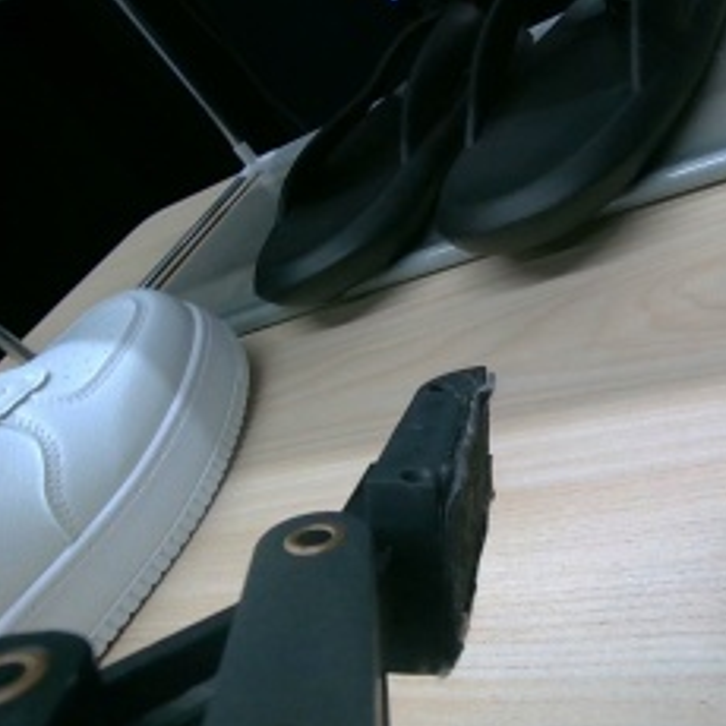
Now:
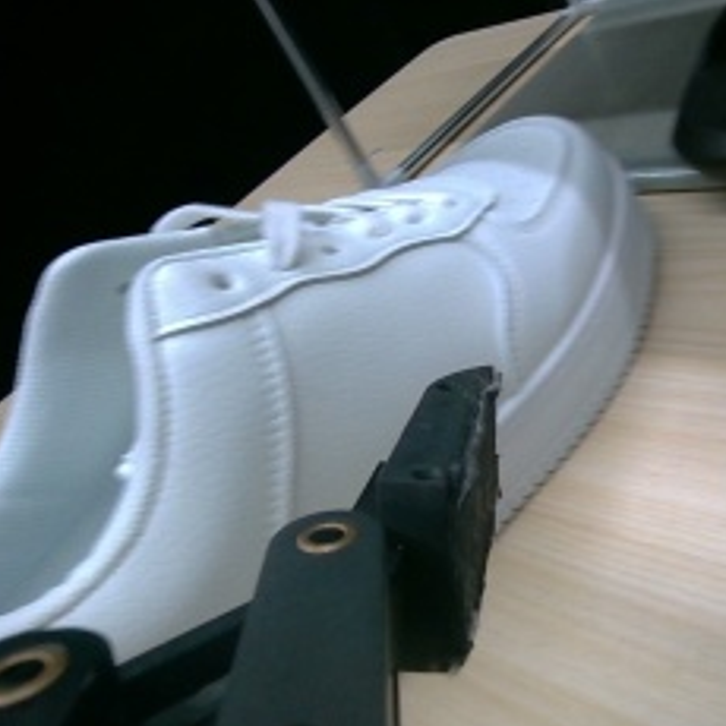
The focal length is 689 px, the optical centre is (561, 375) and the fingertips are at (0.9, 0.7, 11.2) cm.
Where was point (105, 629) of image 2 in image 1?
out of view
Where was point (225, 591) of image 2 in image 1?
out of view
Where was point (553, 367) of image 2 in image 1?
[115, 511]
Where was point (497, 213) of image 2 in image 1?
[45, 391]
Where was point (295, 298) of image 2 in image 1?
out of view
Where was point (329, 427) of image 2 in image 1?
out of view
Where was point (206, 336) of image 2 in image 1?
out of view
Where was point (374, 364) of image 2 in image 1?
out of view
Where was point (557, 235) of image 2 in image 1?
[109, 395]
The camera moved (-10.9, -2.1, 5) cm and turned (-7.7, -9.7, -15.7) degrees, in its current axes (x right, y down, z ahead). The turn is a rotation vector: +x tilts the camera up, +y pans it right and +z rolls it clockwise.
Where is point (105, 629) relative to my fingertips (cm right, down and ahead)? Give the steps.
In image 1: out of view, so can't triangulate
Estimated depth ~ 12.4 cm
Right of the camera = (x - centre x) * depth / focal length = (105 - 561) * 12.4 / 689 = -8.2 cm
Down from the camera = (y - centre y) * depth / focal length = (629 - 375) * 12.4 / 689 = 4.6 cm
Offset = (right, down, depth) - fingertips = (-8.2, 4.6, 12.4) - (0.9, 0.7, 11.2) = (-9.1, 3.9, 1.2) cm
Between the fingers? no
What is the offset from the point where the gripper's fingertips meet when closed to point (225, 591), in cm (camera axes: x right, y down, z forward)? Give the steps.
In image 1: out of view, so can't triangulate
Estimated depth ~ 13.7 cm
Right of the camera = (x - centre x) * depth / focal length = (225 - 561) * 13.7 / 689 = -6.7 cm
Down from the camera = (y - centre y) * depth / focal length = (591 - 375) * 13.7 / 689 = 4.3 cm
Offset = (right, down, depth) - fingertips = (-6.7, 4.3, 13.7) - (0.9, 0.7, 11.2) = (-7.6, 3.6, 2.5) cm
Between the fingers? no
